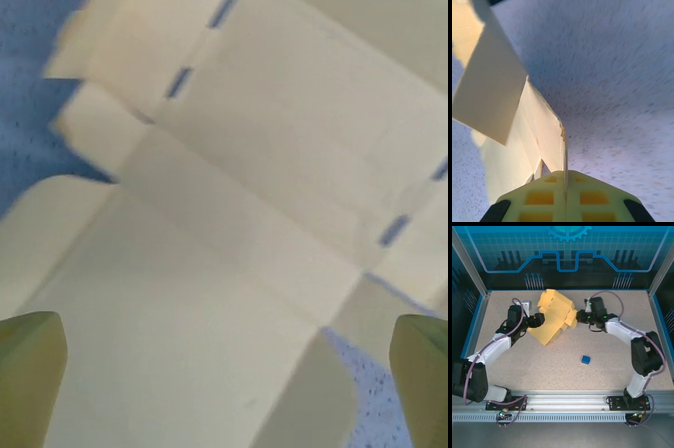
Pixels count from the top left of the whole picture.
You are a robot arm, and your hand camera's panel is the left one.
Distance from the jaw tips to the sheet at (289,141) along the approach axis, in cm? 15.7 cm or so.
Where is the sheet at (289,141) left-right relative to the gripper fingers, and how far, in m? It's 0.033 m to the right.
